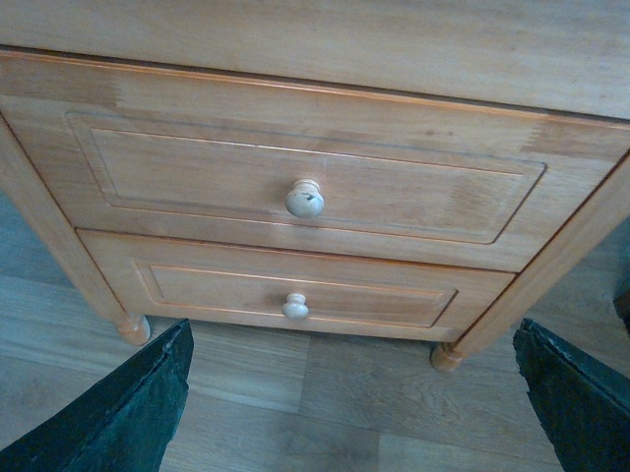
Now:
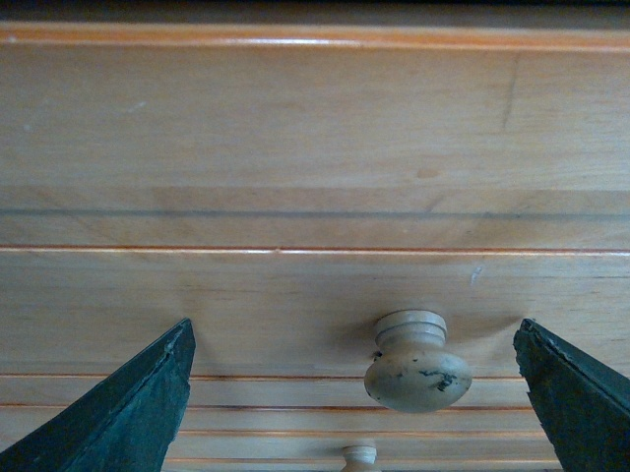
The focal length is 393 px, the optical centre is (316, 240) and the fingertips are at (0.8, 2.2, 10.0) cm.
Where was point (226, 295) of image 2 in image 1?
[237, 164]
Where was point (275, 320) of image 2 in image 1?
[255, 179]
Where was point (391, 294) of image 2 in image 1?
[297, 169]
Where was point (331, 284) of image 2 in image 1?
[275, 162]
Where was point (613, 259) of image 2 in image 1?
[369, 160]
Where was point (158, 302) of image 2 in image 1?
[212, 166]
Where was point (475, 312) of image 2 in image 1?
[328, 181]
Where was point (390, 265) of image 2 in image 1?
[294, 155]
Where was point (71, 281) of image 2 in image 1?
[181, 152]
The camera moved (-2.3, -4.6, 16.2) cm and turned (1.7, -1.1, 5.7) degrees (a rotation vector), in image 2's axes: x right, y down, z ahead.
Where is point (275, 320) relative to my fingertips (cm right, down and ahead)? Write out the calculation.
Match in image 1: (255, 179)
Lens distortion: small
Without the rotation = (255, 179) rotated by (-1.7, 1.1, -5.7) degrees = (258, 197)
Disparity in y = 197 - 320 = -123 px
Pixels from centre = 197 - 240 = -43 px
Depth = (focal length * move down - pixels from centre * move ahead) / disparity = (393 * (-4.6) - (-43) * 16.2) / (-123) = (-1807.8 - (-696.6)) / (-123) = -1111.2 / (-123) = 9.0 cm
Right of the camera = (x - centre x) * depth / focal length = (275 - 316) * 9.0 / 393 = -0.9 cm
Down from the camera = (y - centre y) * depth / focal length = (320 - 240) * 9.0 / 393 = 1.8 cm
From the fingertips = (right, down, depth) - fingertips = (-0.9, 1.8, 9.0) - (0.8, 2.2, 10.0) = (-1.7, -0.4, -1.0) cm
Would closing now pinch that exact spot? yes
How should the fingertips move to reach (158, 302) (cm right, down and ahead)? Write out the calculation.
Match in image 1: (212, 166)
Lens distortion: small
Without the rotation = (212, 166) rotated by (-1.7, 1.1, -5.7) degrees = (214, 189)
Disparity in y = 189 - 302 = -113 px
Pixels from centre = 189 - 240 = -51 px
Depth = (focal length * move down - pixels from centre * move ahead) / disparity = (393 * (-4.6) - (-51) * 16.2) / (-113) = (-1807.8 - (-826.2)) / (-113) = -981.6 / (-113) = 8.7 cm
Right of the camera = (x - centre x) * depth / focal length = (158 - 316) * 8.7 / 393 = -3.5 cm
Down from the camera = (y - centre y) * depth / focal length = (302 - 240) * 8.7 / 393 = 1.4 cm
From the fingertips = (right, down, depth) - fingertips = (-3.5, 1.4, 8.7) - (0.8, 2.2, 10.0) = (-4.3, -0.8, -1.3) cm
Would closing now pinch that exact spot? maybe
